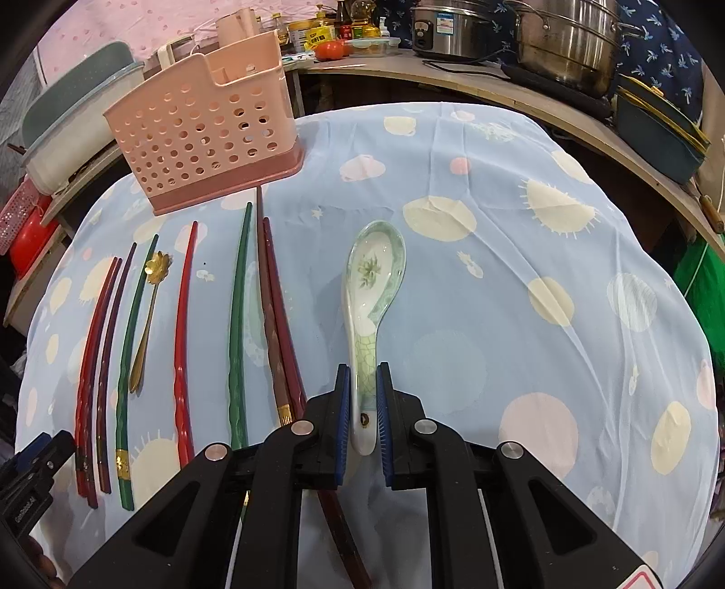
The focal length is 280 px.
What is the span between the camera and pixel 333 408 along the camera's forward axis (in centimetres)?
8.6

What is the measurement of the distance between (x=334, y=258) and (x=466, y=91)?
464mm

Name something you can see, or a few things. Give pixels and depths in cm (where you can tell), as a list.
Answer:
- white-and-green ceramic spoon [374,262]: 15.2 cm
- chopsticks [237,316]: 15.3 cm
- pink perforated utensil holder [203,131]: 18.2 cm
- cloth [544,272]: 15.1 cm
- rice cooker [448,27]

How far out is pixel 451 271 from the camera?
0.518 feet

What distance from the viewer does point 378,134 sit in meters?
0.250

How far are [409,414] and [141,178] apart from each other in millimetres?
328

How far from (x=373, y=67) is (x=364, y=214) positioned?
0.576m

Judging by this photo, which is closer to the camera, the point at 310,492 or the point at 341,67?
the point at 310,492

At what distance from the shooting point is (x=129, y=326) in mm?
158

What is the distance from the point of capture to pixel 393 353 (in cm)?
13.6

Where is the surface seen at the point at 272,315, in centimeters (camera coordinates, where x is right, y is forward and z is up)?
(-5.1, 15.1, -0.6)

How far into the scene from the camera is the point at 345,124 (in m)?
0.264

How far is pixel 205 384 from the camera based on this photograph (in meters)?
0.134

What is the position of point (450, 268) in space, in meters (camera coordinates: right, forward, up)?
(0.050, 0.159, 0.021)

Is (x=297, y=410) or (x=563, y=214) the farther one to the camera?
(x=563, y=214)

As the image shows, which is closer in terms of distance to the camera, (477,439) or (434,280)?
(477,439)

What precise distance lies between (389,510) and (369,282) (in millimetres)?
112

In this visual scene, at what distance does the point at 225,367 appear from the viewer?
139 millimetres
